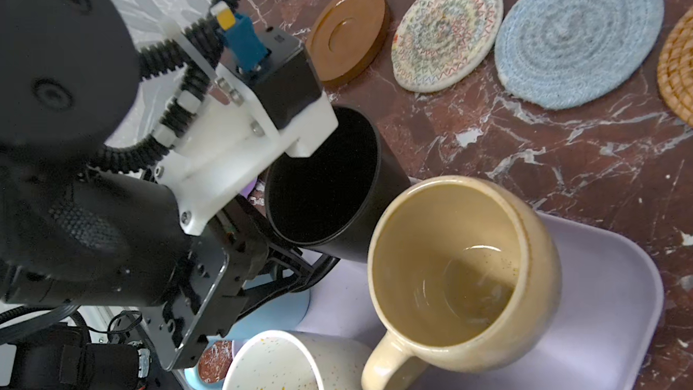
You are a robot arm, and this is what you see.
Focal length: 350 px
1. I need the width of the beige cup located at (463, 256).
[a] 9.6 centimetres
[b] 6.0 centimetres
[a] 9.6 centimetres
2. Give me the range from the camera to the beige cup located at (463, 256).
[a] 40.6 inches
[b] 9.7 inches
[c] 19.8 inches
[b] 9.7 inches
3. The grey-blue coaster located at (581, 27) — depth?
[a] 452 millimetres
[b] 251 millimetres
[b] 251 millimetres
